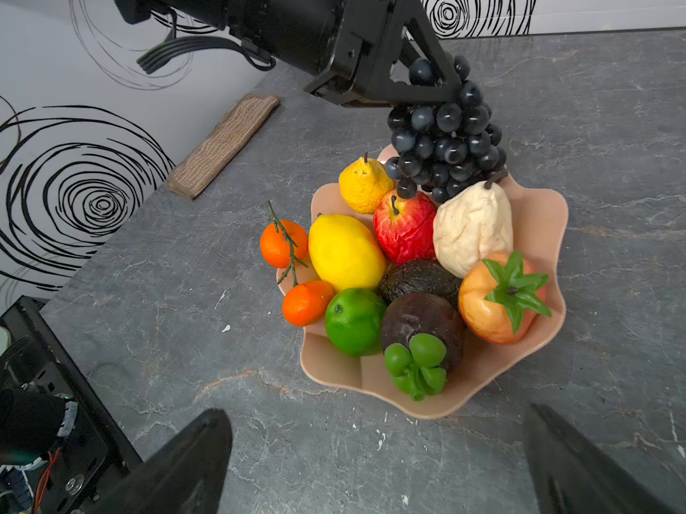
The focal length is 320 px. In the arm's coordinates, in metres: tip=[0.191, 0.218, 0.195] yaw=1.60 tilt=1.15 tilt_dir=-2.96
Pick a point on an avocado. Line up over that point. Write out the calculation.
Avocado: pixel (421, 276)
Spot straight below the gripper: (454, 468)
Offset right in the picture ≈ 0.000 m
Offset up in the picture ≈ 0.119 m
Picture right, in the arm's axes = (cos(yaw), sin(yaw)) = (cos(1.60), sin(1.60)) = (-0.029, 1.000)
Picture up, in the arm's axes = (-sin(yaw), cos(yaw)) = (-1.000, -0.029)
Move = offset right × picture right + offset up × picture up = 0.000 × (-0.029, 1.000) + 0.119 × (-1.000, -0.029) = (-0.119, -0.003) m
Goal = tip + move = (0.191, 0.218) + (-0.119, -0.003) = (0.072, 0.215) m
Length of the move = √((-0.119)² + (-0.003)²) = 0.119 m
Lined up before moving (within 0.02 m)? 0.119 ≥ 0.02, so no
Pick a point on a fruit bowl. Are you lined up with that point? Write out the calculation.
Fruit bowl: pixel (537, 206)
Spot straight below the gripper: (454, 468)
Offset right in the picture ≈ 0.104 m
Offset up in the picture ≈ 0.166 m
Picture right, in the arm's axes = (cos(yaw), sin(yaw)) = (cos(1.60), sin(1.60)) = (-0.029, 1.000)
Picture up, in the arm's axes = (-sin(yaw), cos(yaw)) = (-1.000, -0.029)
Move = offset right × picture right + offset up × picture up = 0.104 × (-0.029, 1.000) + 0.166 × (-1.000, -0.029) = (-0.169, 0.099) m
Goal = tip + move = (0.191, 0.218) + (-0.169, 0.099) = (0.022, 0.317) m
Length of the move = √((-0.169)² + 0.099²) = 0.196 m
Lined up (within 0.02 m)? 0.196 ≥ 0.02, so no
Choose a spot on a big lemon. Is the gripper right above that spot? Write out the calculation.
Big lemon: pixel (346, 254)
Spot straight below the gripper: (454, 468)
Offset right in the picture ≈ -0.060 m
Offset up in the picture ≈ 0.142 m
Picture right, in the arm's axes = (cos(yaw), sin(yaw)) = (cos(1.60), sin(1.60)) = (-0.029, 1.000)
Picture up, in the arm's axes = (-sin(yaw), cos(yaw)) = (-1.000, -0.029)
Move = offset right × picture right + offset up × picture up = -0.060 × (-0.029, 1.000) + 0.142 × (-1.000, -0.029) = (-0.140, -0.064) m
Goal = tip + move = (0.191, 0.218) + (-0.140, -0.064) = (0.051, 0.154) m
Length of the move = √((-0.140)² + (-0.064)²) = 0.154 m
Lined up (within 0.02 m)? 0.154 ≥ 0.02, so no
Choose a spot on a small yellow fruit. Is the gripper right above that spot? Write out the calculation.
Small yellow fruit: pixel (365, 182)
Spot straight below the gripper: (454, 468)
Offset right in the picture ≈ -0.041 m
Offset up in the picture ≈ 0.213 m
Picture right, in the arm's axes = (cos(yaw), sin(yaw)) = (cos(1.60), sin(1.60)) = (-0.029, 1.000)
Picture up, in the arm's axes = (-sin(yaw), cos(yaw)) = (-1.000, -0.029)
Move = offset right × picture right + offset up × picture up = -0.041 × (-0.029, 1.000) + 0.213 × (-1.000, -0.029) = (-0.212, -0.047) m
Goal = tip + move = (0.191, 0.218) + (-0.212, -0.047) = (-0.021, 0.171) m
Length of the move = √((-0.212)² + (-0.047)²) = 0.217 m
Lined up (within 0.02 m)? 0.217 ≥ 0.02, so no
